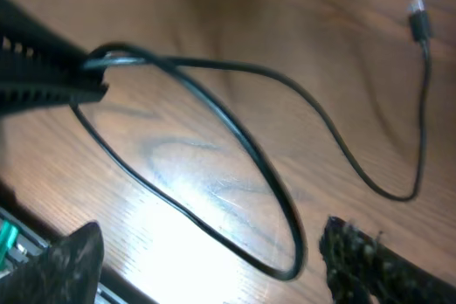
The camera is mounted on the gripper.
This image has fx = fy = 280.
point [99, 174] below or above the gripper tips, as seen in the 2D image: above
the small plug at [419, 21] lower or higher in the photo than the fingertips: higher
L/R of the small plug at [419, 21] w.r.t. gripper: right
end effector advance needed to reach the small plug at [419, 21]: 0.234 metres
